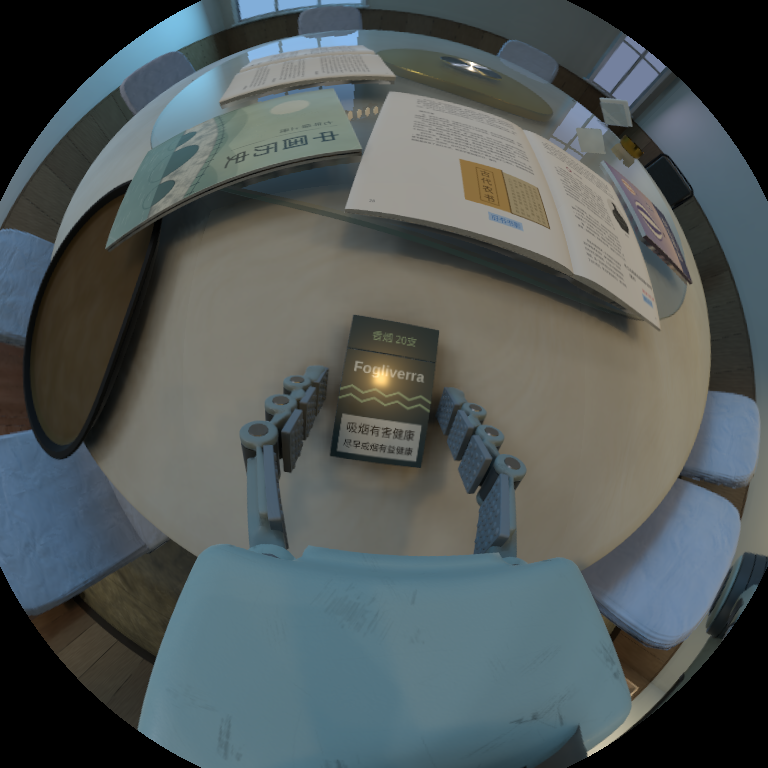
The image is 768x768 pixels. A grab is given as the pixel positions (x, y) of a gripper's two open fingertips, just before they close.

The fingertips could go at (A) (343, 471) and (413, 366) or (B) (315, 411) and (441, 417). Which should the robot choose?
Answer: B

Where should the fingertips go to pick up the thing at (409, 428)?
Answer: [[325, 383], [439, 401]]

